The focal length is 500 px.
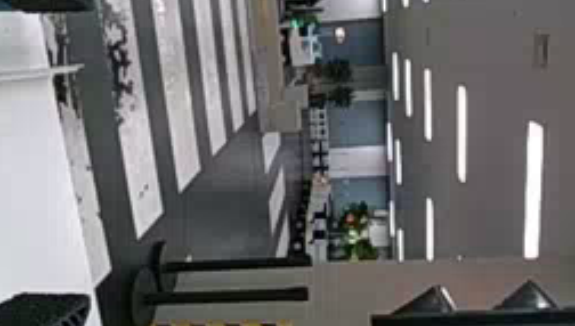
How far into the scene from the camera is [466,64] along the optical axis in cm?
602.2

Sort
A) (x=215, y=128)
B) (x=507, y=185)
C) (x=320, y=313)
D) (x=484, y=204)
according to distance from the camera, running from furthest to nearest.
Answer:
(x=484, y=204)
(x=507, y=185)
(x=215, y=128)
(x=320, y=313)

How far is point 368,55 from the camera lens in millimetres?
11392

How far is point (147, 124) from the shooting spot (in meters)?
2.805

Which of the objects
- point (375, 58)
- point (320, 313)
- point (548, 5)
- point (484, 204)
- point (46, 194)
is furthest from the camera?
point (375, 58)

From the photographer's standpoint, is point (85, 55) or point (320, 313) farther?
point (320, 313)

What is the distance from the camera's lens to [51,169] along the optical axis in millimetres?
595

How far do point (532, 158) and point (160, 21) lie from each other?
10.177ft

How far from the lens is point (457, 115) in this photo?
6.543 m

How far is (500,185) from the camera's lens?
16.438 feet

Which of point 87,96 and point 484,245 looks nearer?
point 87,96

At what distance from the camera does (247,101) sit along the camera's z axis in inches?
231.81

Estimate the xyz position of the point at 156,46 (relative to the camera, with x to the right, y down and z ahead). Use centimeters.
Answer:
(-80.4, -71.5, 300.0)

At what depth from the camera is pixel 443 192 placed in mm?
7661

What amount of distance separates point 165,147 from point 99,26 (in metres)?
0.979

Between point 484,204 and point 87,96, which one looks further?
point 484,204

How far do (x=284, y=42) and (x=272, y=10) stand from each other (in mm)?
1885

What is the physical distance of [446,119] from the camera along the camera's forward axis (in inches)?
287.28

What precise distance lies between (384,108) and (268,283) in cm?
886.0

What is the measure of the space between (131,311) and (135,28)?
1.504 m

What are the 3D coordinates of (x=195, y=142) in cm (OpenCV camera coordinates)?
(-69.7, -15.6, 371.9)

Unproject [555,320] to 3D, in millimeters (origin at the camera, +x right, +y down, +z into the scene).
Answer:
(900, 530, 1683)

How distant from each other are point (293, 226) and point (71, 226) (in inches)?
361.94
